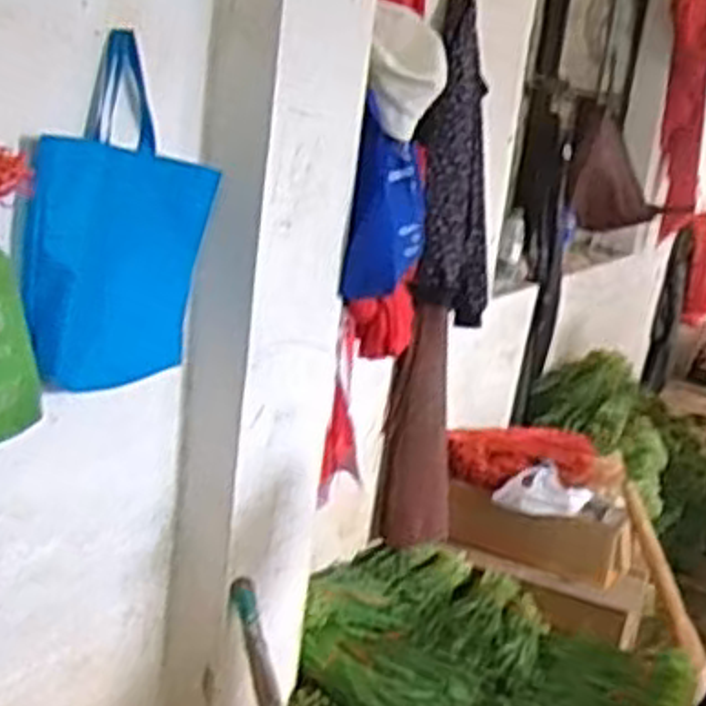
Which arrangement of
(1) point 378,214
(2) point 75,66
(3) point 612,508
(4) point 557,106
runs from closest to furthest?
(2) point 75,66
(1) point 378,214
(3) point 612,508
(4) point 557,106

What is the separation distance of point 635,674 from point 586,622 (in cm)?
22.2

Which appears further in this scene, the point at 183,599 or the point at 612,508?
the point at 612,508

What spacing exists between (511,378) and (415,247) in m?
1.106

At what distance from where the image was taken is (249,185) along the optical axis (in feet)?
4.889

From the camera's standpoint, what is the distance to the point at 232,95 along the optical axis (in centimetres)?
145.9

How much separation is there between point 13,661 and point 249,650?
1.387 ft

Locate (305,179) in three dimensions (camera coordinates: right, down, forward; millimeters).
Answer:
(-70, -255, 1582)

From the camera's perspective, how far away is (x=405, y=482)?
7.589ft

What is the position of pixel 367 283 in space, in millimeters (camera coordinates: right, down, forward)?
(23, -113, 1766)

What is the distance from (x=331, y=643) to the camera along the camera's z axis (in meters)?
2.004

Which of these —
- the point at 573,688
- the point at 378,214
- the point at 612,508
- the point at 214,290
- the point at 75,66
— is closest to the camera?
the point at 75,66

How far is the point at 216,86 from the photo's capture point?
1.467m

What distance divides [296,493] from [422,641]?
0.525 metres

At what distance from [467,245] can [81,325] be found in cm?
103.0

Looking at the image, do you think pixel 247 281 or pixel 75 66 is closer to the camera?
pixel 75 66

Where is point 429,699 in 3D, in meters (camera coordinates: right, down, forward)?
(0.140, 0.639, 1.997)

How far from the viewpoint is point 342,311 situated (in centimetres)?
178.7

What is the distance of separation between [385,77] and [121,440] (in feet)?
2.312

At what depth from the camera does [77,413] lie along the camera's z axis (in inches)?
54.83

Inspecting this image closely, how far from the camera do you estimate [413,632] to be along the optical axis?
214.0cm

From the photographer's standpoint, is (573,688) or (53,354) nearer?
(53,354)

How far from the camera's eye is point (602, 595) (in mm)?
2471
